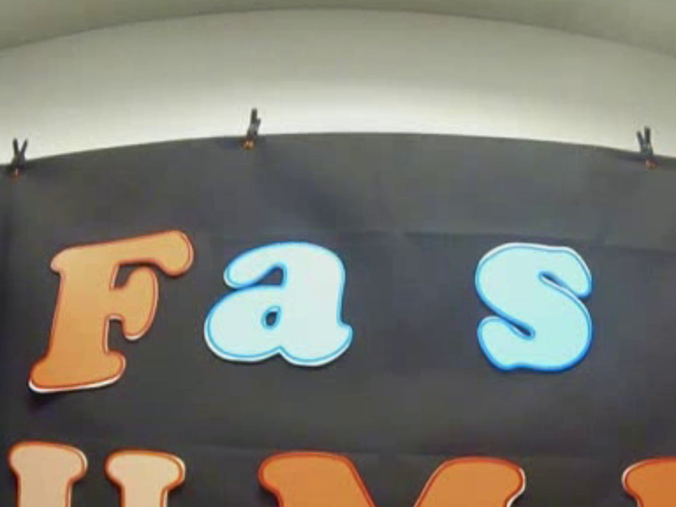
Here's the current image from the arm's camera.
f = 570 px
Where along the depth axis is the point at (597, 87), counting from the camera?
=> 77.1 inches
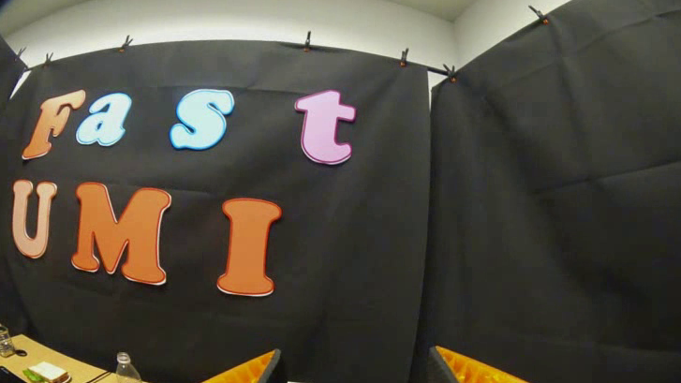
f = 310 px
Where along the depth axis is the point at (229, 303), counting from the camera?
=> 29.4 inches
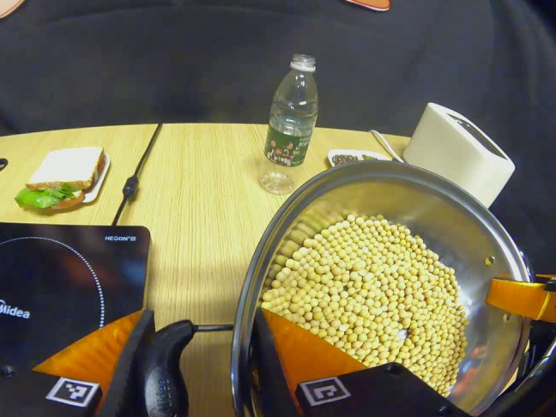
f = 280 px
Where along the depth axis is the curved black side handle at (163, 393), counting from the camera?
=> 3.0 inches
